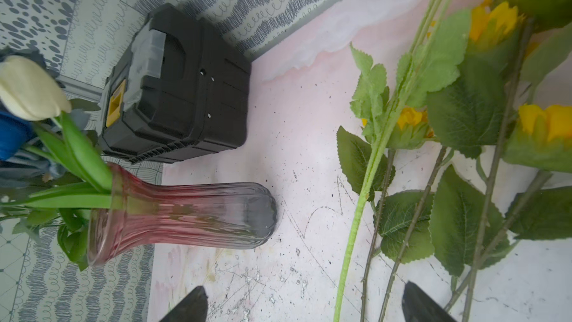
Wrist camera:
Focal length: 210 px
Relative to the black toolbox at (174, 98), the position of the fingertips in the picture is lower.
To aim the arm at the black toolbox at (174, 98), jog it 20.0 cm left and 4.0 cm up.
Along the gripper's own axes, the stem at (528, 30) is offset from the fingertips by 16.6 cm right, 10.7 cm up and 12.4 cm forward.
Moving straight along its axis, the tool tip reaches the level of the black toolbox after 28.2 cm.
